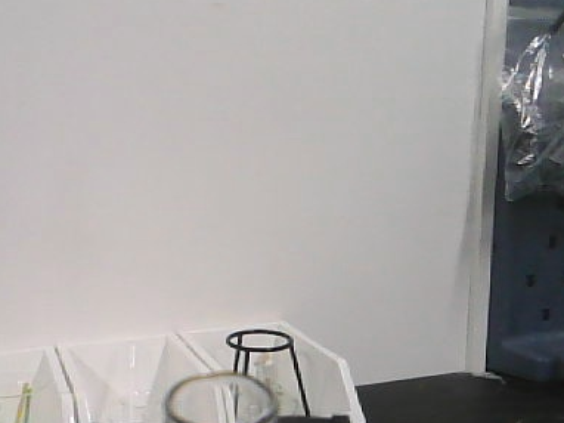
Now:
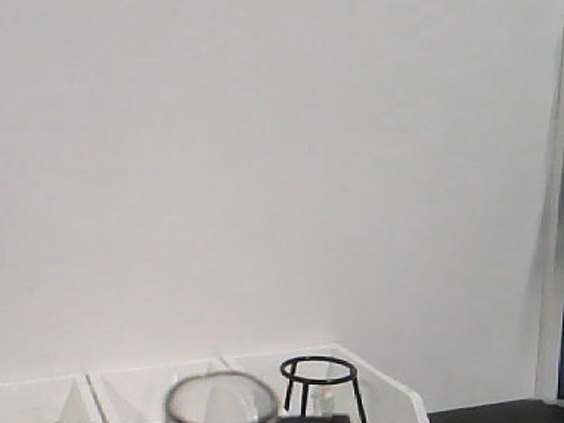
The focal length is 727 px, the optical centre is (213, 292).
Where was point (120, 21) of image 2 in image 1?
[82, 32]
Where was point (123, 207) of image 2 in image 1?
[86, 198]
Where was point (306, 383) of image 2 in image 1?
[247, 351]
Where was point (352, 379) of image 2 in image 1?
[289, 347]
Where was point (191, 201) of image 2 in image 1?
[148, 193]
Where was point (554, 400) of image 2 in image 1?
[482, 372]
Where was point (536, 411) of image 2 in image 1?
[464, 382]
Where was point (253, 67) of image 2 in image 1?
[202, 73]
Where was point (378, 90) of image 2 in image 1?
[316, 94]
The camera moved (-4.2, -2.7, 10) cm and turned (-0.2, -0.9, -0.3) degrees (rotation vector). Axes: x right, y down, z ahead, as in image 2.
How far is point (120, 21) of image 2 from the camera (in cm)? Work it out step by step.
Same point in image 1: (82, 32)
Lens distortion: small
With the camera's turn undone = (82, 32) rotated by (0.2, 0.9, 0.3) degrees = (95, 29)
Parallax in x = 95 − 120 = -25 px
Pixels from centre = 95 − 213 = -118 px
Depth = (focal length × move right − pixels from centre × move ahead) / parallax = (727 × (-4.2) − (-118) × 10) / (-25) = (-3053.4 − (-1180)) / (-25) = -1873.4 / (-25) = 74.9 cm
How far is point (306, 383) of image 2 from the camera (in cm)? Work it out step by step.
Same point in image 1: (247, 351)
Lens distortion: small
With the camera's turn undone = (247, 351) rotated by (0.2, 0.9, 0.3) degrees = (258, 349)
Parallax in x = 258 − 306 = -48 px
Pixels from centre = 258 − 213 = 45 px
Depth = (focal length × move right − pixels from centre × move ahead) / parallax = (727 × (-4.2) − 45 × 10) / (-48) = (-3053.4 − 450) / (-48) = -3503.4 / (-48) = 73.0 cm
